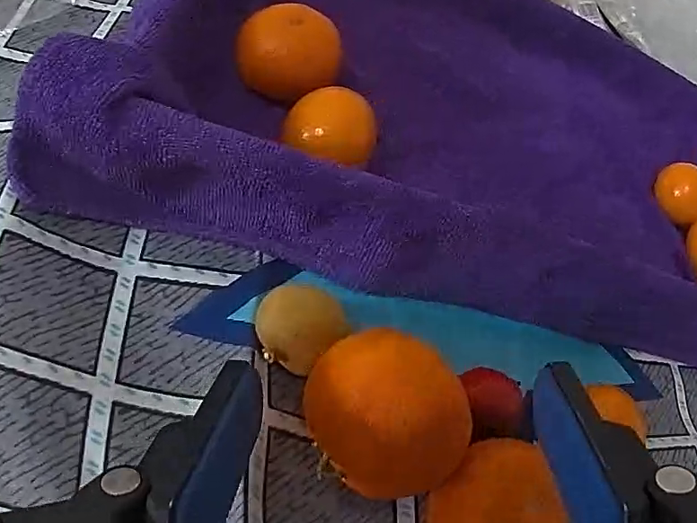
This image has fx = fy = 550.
[request] Which way should I slide the picture under the crop box to centre the purple towel at column 525, row 131, left or right?
[reply] Left
[request] If the gripper were lined up over the large orange at column 386, row 412 but meant to reach the red fruit at column 496, row 399, which way should it shift in the image, right or left?
[reply] Right
[request] Which side edge of the frame is the purple towel at column 525, row 131 farthest from: left or right?
[reply] Left
[request] If the two objects switched spots, which would shift left in the camera's view, the large orange at column 386, row 412 or the red fruit at column 496, row 399?
[reply] The red fruit
